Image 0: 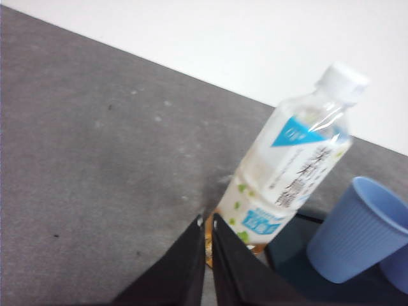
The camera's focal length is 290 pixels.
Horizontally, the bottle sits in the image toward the right.
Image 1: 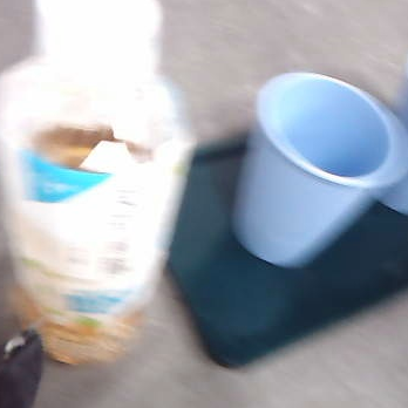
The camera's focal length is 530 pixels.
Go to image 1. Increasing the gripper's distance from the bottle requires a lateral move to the right.
